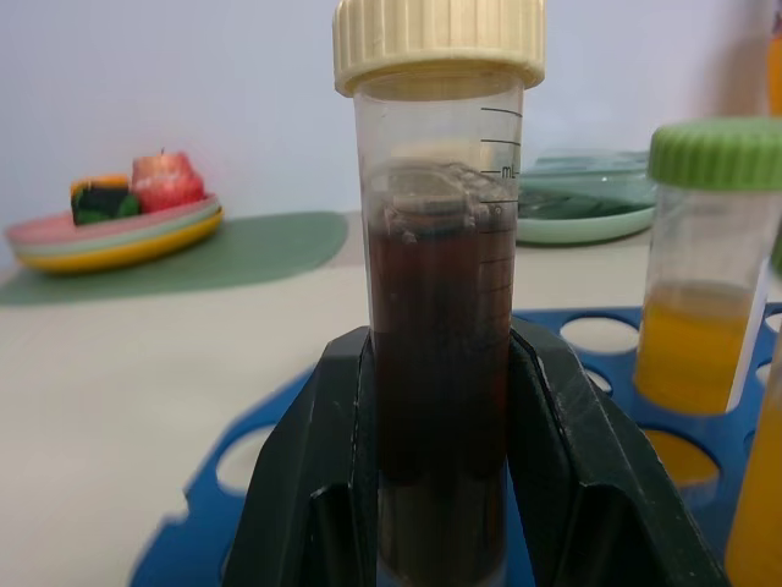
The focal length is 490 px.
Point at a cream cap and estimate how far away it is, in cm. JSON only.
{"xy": [381, 36], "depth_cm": 6.6}
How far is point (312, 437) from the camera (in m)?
0.065
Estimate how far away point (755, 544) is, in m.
0.089
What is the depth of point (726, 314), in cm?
12.7
